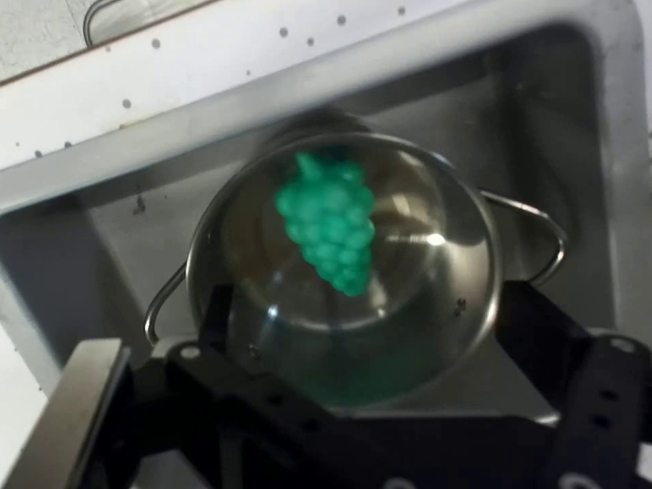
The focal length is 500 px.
> For the log: distance between the sink seen at (297, 77) and the silver pot seen at (490, 258)? Roughly is fine.
Around 11 cm.
> Tell me how far into the scene the spot at pixel (132, 84) sits, measured from the camera. Roughly is fine.
Approximately 18 cm.
> In terms of distance from the camera, does the sink seen at (297, 77) exceed the silver pot seen at (490, 258)? Return a boolean.
False
> What is the distance between the camera and the spot at pixel (430, 83)? Roughly is fine.
23 cm or so.
> Compute the depth of the spot at pixel (62, 337) in camera coordinates. Roughly is fine.
Its depth is about 23 cm.
